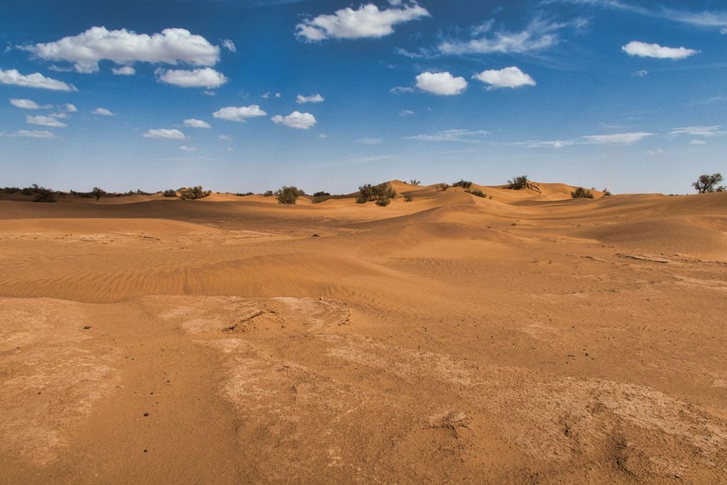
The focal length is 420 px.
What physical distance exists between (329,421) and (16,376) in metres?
2.97

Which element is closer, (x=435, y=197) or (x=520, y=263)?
(x=520, y=263)

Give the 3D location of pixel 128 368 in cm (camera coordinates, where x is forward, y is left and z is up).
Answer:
(432, 244, -131)

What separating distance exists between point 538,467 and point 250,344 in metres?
3.47

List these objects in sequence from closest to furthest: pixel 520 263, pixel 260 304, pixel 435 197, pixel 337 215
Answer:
pixel 260 304 < pixel 520 263 < pixel 337 215 < pixel 435 197

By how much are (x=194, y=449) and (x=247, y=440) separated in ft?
1.25

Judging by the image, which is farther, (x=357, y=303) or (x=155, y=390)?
(x=357, y=303)

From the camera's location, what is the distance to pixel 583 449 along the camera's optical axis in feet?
10.8

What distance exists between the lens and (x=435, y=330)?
20.8 ft

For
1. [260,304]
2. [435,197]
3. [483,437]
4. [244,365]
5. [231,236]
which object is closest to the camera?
[483,437]

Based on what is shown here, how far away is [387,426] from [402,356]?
64.0 inches

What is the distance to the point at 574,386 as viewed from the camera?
441cm

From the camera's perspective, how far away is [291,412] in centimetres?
361

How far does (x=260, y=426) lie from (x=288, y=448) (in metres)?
0.38

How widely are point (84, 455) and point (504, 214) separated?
3105 centimetres

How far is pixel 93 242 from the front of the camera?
13547mm

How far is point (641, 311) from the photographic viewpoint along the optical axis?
25.2 feet

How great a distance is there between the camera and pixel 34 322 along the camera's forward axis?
5.54 m

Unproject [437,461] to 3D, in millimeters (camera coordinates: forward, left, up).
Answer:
(3074, -546, -1616)

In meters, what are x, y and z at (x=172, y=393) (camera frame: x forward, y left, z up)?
(3.92, 1.79, -1.42)

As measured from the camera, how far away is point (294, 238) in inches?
635

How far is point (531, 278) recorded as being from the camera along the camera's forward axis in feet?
35.7

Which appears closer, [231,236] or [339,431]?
[339,431]
